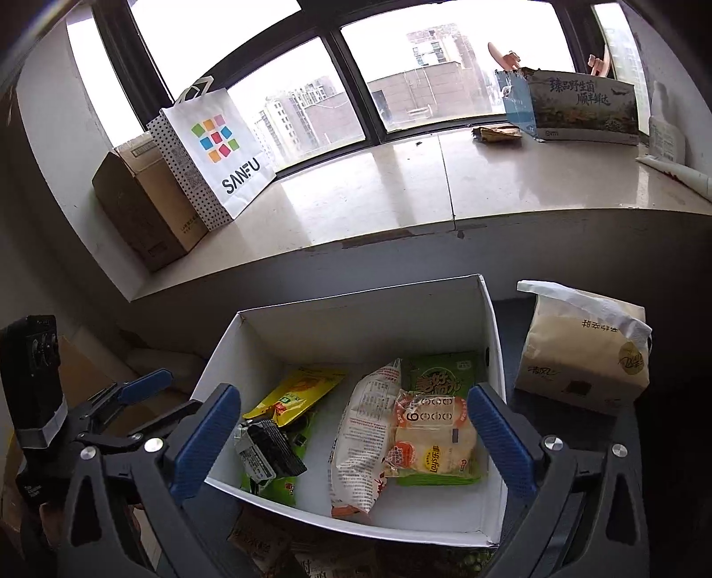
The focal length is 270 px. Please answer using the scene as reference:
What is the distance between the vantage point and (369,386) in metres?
0.26

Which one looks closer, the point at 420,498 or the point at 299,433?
the point at 420,498

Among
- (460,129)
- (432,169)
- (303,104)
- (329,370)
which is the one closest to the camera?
(329,370)

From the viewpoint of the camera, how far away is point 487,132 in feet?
1.32

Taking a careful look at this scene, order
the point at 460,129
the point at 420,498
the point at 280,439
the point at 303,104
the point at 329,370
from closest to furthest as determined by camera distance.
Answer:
the point at 420,498 → the point at 280,439 → the point at 329,370 → the point at 460,129 → the point at 303,104

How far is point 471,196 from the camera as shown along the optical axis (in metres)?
0.30

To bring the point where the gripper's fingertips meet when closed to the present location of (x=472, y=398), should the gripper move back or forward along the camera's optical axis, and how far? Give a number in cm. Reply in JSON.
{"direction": "back", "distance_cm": 2.6}

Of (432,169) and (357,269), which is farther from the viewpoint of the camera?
(432,169)

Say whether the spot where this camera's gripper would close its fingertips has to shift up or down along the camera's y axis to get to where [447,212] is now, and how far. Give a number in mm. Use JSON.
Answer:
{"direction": "up", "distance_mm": 148}

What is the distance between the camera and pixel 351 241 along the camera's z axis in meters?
0.34

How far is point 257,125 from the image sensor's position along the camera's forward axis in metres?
0.75

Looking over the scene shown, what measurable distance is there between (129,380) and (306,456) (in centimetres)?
116.6

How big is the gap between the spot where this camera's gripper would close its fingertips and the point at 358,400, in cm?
13.7

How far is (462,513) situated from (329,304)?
247 millimetres

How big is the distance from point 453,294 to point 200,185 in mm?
701

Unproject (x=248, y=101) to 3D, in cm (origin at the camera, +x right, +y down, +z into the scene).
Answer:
(-34.5, -69.7, 68.2)

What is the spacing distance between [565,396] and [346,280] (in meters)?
0.31

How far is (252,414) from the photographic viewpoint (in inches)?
11.55

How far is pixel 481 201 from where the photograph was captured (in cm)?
28.6

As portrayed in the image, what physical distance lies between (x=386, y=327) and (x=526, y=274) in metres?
0.19

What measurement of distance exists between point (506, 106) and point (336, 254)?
0.63 metres

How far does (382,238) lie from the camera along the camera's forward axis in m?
0.32

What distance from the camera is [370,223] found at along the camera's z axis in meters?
0.34

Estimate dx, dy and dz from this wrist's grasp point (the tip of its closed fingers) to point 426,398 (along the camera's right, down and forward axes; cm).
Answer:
(6.8, 4.6, 10.5)

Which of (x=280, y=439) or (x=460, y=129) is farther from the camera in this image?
(x=460, y=129)

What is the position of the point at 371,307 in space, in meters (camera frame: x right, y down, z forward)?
(0.021, 0.000, 0.274)

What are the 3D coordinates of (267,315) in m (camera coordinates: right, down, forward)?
(-0.100, 0.010, 0.320)
